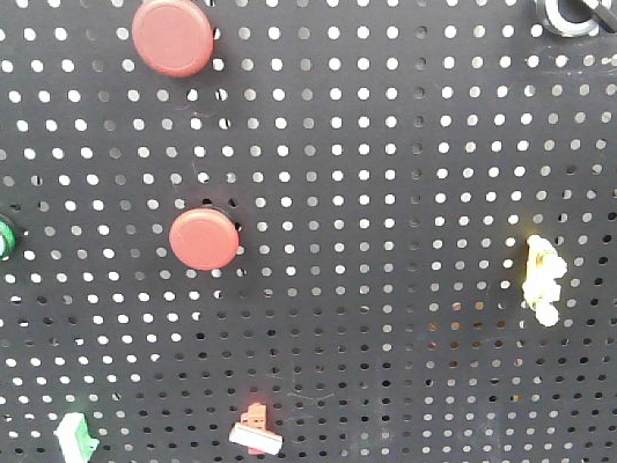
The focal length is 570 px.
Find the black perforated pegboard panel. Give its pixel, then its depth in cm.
(384, 171), 34.2 cm
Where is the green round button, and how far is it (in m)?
(6, 234), 0.332 m
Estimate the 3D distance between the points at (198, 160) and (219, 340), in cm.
12.4
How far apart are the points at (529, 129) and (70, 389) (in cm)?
35.2
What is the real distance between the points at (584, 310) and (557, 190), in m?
0.093
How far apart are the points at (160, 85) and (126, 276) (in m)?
0.123
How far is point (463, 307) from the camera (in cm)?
38.8
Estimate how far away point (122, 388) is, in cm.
40.1
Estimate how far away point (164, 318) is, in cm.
37.7
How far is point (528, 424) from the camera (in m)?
0.434
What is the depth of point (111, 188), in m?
0.338
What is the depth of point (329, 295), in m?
0.379
